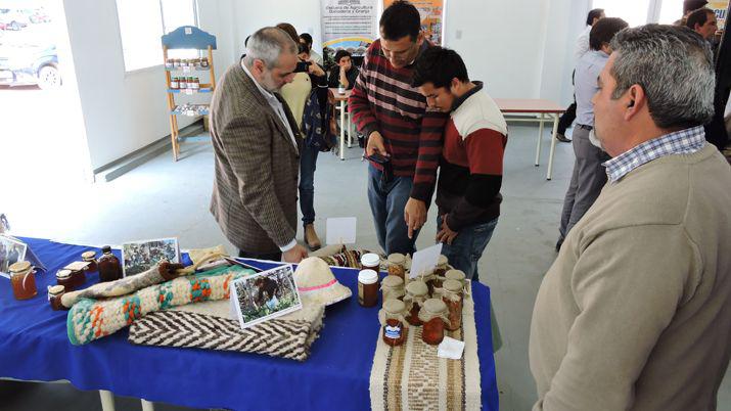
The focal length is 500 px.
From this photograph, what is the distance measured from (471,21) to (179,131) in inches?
169

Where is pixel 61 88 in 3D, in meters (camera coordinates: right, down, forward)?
(-2.75, -1.06, 4.51)

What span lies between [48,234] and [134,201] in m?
0.80

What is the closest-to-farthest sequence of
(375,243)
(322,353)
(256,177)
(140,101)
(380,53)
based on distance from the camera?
(322,353) < (256,177) < (380,53) < (375,243) < (140,101)

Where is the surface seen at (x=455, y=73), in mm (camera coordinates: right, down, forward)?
(309, -455, 1709)

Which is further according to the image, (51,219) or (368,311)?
(51,219)

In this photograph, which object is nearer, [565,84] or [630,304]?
[630,304]

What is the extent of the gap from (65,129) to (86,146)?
0.80ft

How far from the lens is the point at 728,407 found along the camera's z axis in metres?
2.01

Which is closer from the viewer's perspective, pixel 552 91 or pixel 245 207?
pixel 245 207

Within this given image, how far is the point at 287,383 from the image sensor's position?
4.32 feet

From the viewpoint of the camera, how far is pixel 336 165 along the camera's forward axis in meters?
5.49

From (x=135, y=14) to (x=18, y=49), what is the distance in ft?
5.08

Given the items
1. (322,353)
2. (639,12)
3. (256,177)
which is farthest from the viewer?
(639,12)

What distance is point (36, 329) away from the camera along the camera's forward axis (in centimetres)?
146

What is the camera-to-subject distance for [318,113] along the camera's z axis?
10.9 feet

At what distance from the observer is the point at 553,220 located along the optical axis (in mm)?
3951

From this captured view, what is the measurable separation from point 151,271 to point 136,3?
5.06 metres

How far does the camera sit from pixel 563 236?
3.41 metres

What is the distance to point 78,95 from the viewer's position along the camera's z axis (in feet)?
14.8

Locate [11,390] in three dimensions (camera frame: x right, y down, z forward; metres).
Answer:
(-1.46, 0.76, 2.05)

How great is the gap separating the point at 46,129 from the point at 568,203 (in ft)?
15.1

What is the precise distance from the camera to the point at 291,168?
1.90 meters
